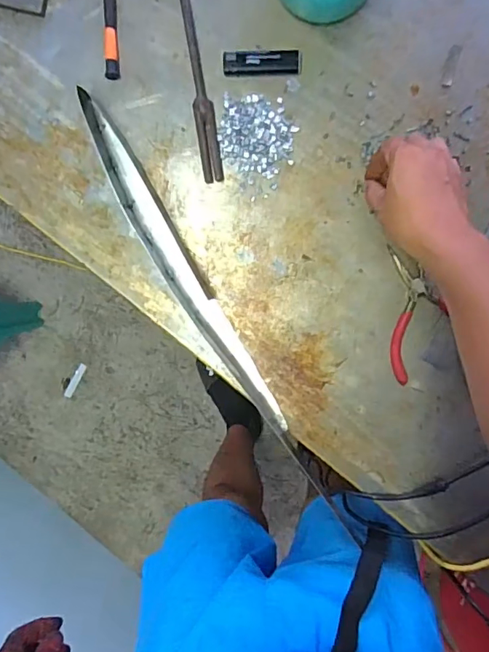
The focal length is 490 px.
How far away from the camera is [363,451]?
55.9 centimetres

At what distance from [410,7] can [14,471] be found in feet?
4.573

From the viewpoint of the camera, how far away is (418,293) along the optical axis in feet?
1.736

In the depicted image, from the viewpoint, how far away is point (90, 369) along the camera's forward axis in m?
1.349

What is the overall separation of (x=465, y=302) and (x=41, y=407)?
1242mm

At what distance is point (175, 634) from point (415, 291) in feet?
1.502

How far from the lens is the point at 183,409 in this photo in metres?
1.344

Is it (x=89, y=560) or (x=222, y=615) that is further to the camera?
(x=89, y=560)

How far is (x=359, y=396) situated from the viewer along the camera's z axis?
0.552 metres

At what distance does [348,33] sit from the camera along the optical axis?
0.514 meters

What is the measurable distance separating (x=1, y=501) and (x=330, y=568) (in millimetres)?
1051

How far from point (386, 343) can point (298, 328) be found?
0.098m

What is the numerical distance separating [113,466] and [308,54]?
46.13 inches

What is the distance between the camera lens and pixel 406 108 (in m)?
0.519

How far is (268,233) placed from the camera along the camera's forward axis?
53.9 cm

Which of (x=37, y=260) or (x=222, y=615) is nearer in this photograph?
(x=222, y=615)

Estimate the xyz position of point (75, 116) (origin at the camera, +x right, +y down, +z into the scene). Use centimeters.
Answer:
(-18.5, -23.0, 53.6)

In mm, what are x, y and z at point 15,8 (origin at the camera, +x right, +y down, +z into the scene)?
(-246, -341, 526)

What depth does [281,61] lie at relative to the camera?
516 millimetres

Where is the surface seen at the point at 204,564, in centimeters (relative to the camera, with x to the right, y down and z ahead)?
(-5.2, 31.0, 63.7)
